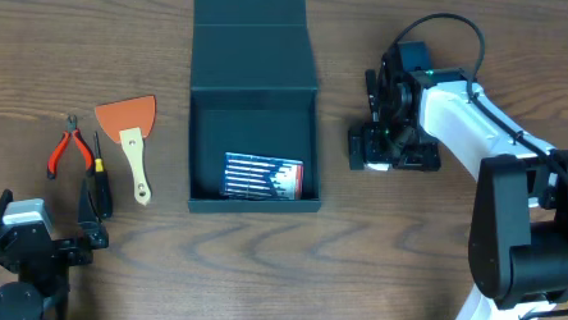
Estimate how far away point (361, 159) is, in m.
0.87
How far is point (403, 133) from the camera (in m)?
0.78
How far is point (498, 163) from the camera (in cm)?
49.8
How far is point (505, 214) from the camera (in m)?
0.49
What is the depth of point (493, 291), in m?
0.51
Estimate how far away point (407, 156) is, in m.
0.83
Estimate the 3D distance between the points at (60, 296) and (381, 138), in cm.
48.3
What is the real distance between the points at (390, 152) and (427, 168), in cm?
7.3
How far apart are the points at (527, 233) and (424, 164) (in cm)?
36.2
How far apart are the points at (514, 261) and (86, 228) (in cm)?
46.7
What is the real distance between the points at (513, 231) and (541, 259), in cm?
3.5
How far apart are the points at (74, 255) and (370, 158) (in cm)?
42.9
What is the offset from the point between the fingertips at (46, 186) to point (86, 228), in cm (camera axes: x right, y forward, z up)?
6.3, -4.7, -4.8
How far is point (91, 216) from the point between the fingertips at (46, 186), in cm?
9.7
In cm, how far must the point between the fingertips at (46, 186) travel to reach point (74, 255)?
10.6
